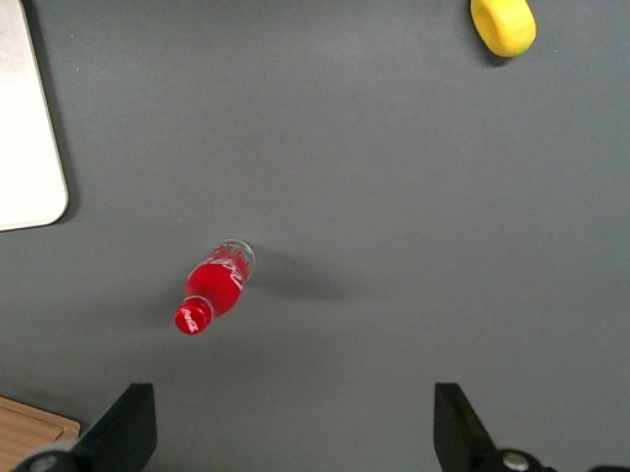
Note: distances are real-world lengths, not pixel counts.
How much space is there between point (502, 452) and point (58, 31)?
596mm

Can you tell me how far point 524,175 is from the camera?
1.805 feet

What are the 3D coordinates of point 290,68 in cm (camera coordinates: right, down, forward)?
(-2.8, -18.7, 52.7)

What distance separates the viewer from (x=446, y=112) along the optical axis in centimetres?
53.6

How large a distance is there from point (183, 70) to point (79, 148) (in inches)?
5.94

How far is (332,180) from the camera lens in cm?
55.2

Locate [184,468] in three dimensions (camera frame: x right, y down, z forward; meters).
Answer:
(-0.173, 0.309, 0.630)

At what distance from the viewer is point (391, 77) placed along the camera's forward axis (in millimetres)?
528

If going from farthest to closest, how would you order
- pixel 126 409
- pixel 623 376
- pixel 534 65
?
pixel 623 376
pixel 534 65
pixel 126 409

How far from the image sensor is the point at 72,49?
0.523m

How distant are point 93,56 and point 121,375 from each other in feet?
1.264

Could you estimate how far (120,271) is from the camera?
576mm

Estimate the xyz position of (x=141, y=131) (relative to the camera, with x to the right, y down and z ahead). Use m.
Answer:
(-0.199, -0.120, 0.542)

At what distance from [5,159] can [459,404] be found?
596 mm

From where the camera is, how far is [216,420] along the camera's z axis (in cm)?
61.6

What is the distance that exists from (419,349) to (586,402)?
23.2 cm

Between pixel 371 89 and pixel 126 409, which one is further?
pixel 371 89

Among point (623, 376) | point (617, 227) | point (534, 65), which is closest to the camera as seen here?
point (534, 65)

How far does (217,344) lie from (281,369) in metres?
0.086

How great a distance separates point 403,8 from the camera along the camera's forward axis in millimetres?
514

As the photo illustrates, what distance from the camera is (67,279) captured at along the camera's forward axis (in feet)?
1.896

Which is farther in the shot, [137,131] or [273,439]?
[273,439]

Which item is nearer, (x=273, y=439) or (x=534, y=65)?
(x=534, y=65)
